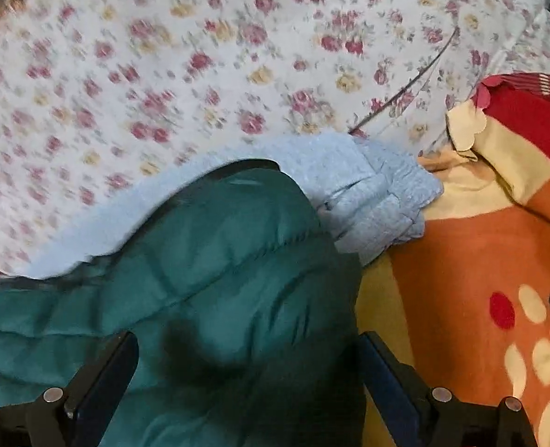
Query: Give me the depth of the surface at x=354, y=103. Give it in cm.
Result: About 29.8 cm.
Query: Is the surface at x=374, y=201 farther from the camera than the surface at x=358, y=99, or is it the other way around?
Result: The surface at x=358, y=99.
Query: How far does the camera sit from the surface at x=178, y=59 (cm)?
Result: About 30.2 cm.
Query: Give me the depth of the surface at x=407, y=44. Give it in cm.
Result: About 27.0 cm.
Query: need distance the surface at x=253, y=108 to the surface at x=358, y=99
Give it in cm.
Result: About 12.0 cm.
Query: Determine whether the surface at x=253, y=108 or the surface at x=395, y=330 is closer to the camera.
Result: The surface at x=395, y=330.
